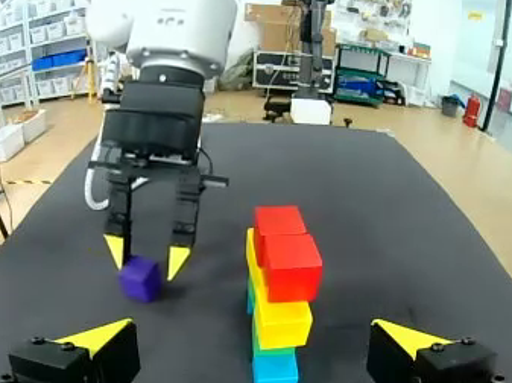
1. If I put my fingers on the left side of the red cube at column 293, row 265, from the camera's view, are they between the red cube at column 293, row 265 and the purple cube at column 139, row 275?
yes
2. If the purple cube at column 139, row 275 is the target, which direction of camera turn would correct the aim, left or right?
left
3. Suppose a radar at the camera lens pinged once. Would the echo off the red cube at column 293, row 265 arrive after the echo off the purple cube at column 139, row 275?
no
